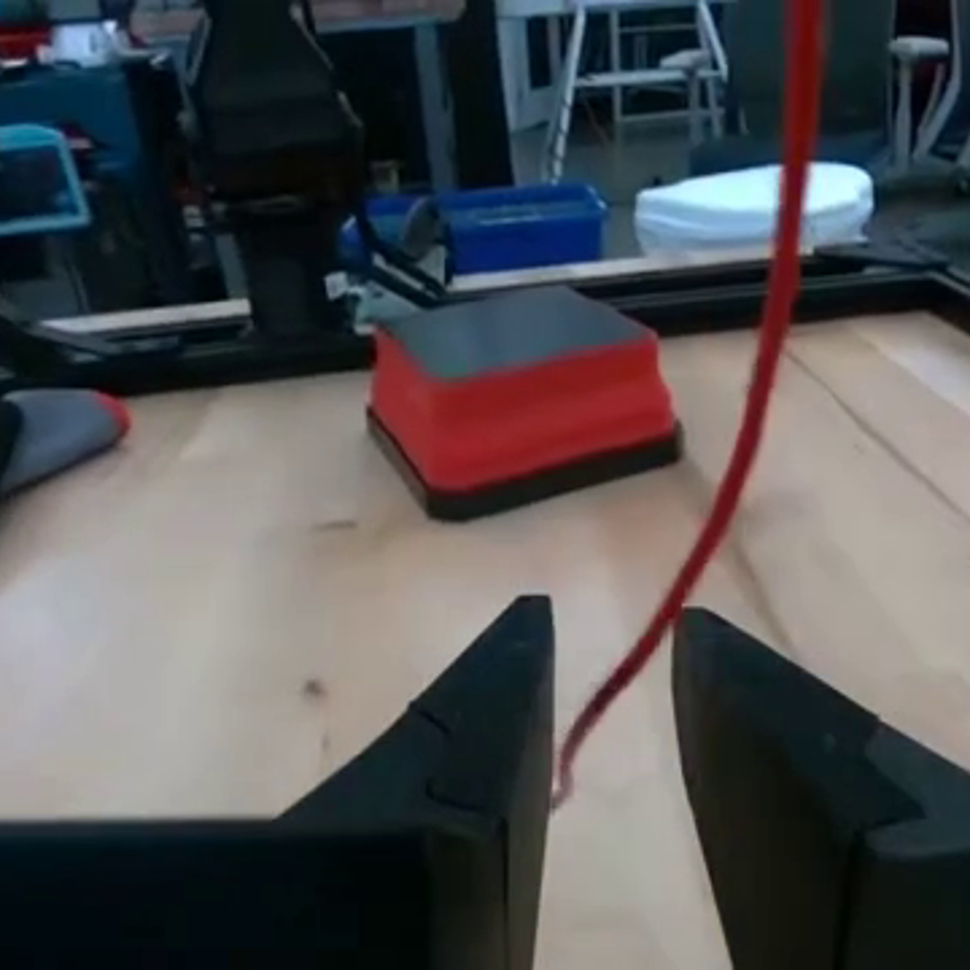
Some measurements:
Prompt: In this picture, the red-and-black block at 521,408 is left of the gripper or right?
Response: left

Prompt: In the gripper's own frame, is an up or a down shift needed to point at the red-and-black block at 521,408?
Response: down

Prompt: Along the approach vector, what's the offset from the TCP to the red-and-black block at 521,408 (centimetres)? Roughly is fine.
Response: 22 centimeters

